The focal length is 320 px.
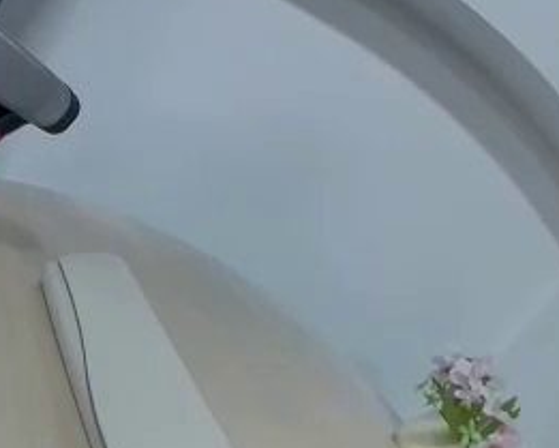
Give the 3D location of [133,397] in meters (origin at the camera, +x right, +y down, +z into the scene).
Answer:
(-0.063, 0.079, 0.123)

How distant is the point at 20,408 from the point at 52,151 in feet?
3.448

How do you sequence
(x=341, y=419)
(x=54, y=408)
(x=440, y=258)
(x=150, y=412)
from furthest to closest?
(x=440, y=258), (x=341, y=419), (x=150, y=412), (x=54, y=408)

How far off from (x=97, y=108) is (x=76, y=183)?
23.7cm

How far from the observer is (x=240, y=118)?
857 mm

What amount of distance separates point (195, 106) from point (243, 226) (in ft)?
1.114

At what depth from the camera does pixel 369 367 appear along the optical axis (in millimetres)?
859

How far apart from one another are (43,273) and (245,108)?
0.771 meters

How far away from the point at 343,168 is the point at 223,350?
66.1 cm

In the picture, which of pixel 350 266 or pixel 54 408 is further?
pixel 350 266

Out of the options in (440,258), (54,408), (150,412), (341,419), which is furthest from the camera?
(440,258)

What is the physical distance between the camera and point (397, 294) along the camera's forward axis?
33.67 inches

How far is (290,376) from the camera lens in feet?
1.127

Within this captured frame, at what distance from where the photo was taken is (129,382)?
12.8cm

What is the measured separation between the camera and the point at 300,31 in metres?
0.847

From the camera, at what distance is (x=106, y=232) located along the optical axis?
307 millimetres

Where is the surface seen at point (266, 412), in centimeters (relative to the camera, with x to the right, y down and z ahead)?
(-0.2, 14.7, 23.6)

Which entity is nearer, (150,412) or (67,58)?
(150,412)

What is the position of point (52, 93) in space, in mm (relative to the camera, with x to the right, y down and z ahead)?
(-111, -78, 146)

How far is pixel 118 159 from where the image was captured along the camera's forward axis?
871mm

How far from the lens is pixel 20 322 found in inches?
4.72

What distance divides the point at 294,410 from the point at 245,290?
255 millimetres
